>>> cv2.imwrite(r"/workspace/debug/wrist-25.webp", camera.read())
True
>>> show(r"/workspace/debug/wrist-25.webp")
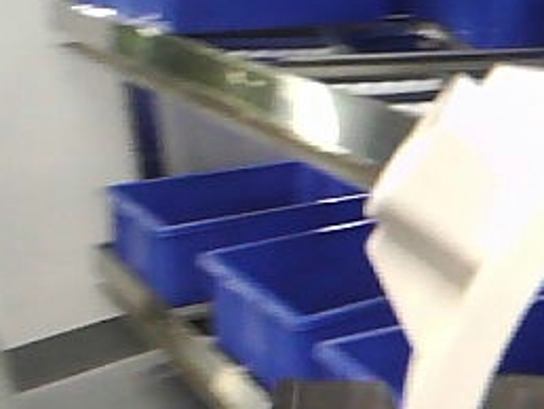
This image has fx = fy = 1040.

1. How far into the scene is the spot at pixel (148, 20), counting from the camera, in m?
1.69m.
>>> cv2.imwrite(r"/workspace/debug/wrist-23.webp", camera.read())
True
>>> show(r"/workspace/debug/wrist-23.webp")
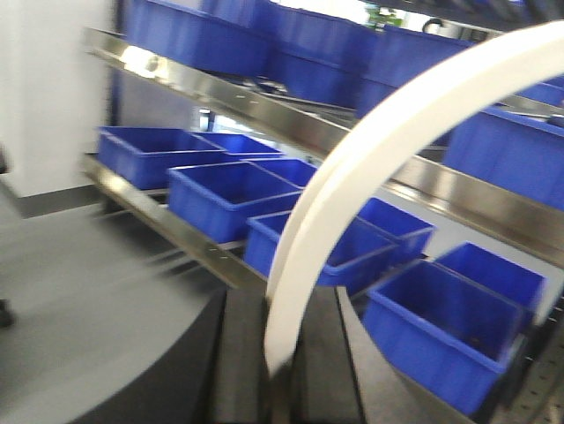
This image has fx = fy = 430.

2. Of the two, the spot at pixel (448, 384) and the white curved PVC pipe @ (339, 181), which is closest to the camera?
The white curved PVC pipe @ (339, 181).
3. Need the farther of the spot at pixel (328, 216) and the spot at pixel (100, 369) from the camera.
The spot at pixel (100, 369).
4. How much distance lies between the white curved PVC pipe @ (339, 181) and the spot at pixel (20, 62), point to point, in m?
1.99m.
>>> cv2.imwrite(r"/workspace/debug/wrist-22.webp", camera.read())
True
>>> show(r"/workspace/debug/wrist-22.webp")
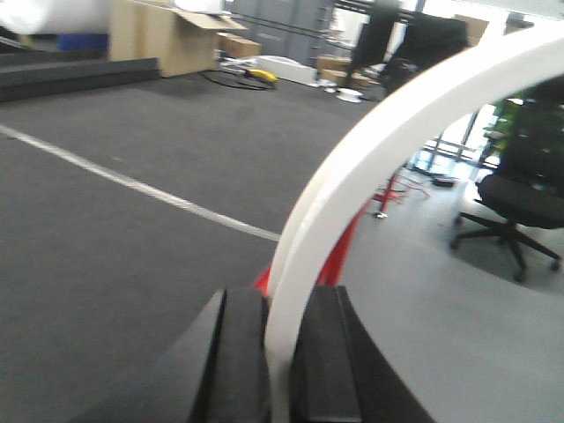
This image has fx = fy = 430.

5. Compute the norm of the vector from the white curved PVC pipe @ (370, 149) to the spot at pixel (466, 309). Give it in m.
2.12m.
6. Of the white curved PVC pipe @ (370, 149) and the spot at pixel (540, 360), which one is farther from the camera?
The spot at pixel (540, 360).
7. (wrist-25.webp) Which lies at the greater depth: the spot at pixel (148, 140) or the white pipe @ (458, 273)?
The spot at pixel (148, 140).
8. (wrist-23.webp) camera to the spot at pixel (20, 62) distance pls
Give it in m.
1.73m.
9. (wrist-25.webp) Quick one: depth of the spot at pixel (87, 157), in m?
2.45m.
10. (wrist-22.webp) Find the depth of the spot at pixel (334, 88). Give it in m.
2.28m.
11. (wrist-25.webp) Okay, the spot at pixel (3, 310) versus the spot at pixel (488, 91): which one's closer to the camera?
The spot at pixel (488, 91).
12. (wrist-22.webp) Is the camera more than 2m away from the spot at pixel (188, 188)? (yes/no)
No.
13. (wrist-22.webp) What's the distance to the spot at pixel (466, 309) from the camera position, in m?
1.96m.
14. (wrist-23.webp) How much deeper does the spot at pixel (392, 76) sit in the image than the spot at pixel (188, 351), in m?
1.41m.
